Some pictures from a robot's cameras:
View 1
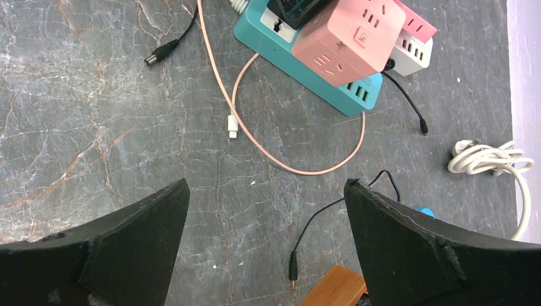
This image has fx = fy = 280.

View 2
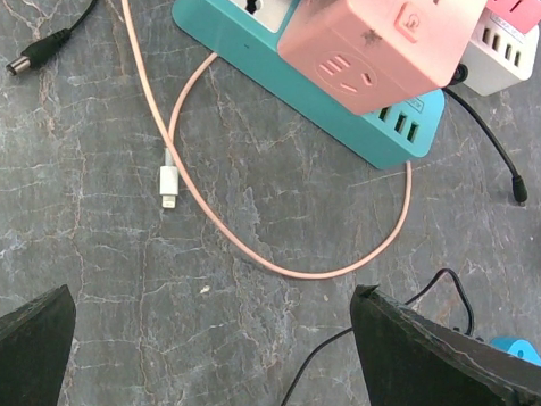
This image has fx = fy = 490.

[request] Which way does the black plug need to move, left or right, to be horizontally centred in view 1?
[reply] right
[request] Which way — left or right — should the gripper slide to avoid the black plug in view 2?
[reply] right
